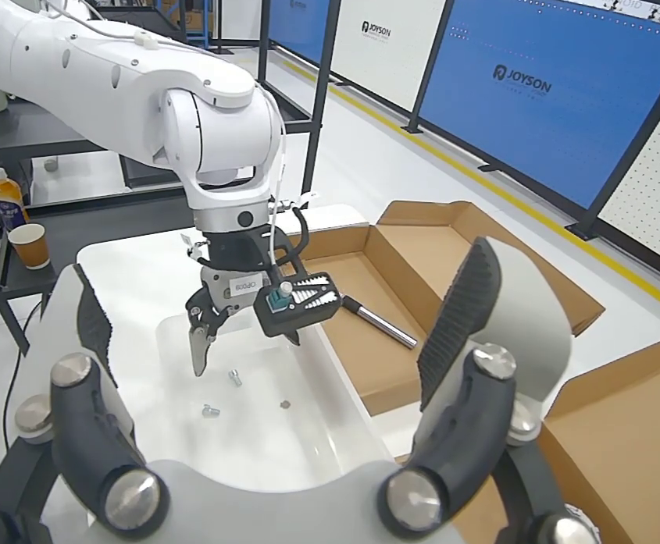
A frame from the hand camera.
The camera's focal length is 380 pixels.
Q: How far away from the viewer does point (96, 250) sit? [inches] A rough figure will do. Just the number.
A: 25
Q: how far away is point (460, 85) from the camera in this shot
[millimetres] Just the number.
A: 2182
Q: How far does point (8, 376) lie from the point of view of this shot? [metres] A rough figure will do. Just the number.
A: 0.92
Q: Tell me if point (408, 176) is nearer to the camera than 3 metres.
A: yes
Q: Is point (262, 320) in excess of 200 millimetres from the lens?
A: yes
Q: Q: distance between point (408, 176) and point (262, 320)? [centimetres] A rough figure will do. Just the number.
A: 189
